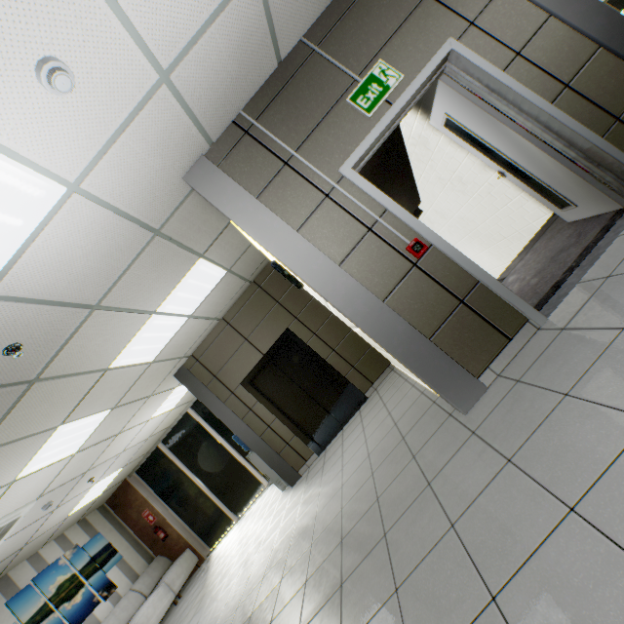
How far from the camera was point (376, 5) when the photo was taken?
2.90 m

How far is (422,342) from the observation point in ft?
8.66

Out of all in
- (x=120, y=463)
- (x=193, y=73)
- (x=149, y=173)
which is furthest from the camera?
(x=120, y=463)

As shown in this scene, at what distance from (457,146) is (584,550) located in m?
5.23

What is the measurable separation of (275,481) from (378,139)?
6.43 meters

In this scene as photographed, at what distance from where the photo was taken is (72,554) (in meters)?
7.63

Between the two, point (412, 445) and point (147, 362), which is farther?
point (147, 362)

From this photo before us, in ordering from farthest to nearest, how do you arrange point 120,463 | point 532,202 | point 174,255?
point 120,463
point 532,202
point 174,255

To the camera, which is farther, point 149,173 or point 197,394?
point 197,394

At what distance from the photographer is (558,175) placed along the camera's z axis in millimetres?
3053

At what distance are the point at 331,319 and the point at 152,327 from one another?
10.6 ft

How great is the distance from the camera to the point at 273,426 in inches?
246

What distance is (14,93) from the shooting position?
1617mm

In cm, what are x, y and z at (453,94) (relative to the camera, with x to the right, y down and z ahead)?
(140, -215, 308)

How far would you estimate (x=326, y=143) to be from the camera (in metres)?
2.86

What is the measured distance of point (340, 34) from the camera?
2914 mm

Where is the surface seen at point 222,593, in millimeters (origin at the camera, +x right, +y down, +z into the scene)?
(-1395, 4399, 4879)

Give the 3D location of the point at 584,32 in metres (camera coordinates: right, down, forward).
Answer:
(2.33, -2.39, 2.67)

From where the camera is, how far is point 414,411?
11.7 feet

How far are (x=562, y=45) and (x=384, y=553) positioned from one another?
14.3 feet

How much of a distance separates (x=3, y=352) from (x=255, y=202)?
2.52 metres

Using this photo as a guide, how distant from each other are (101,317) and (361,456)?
11.4ft

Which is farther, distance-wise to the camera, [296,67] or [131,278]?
[131,278]
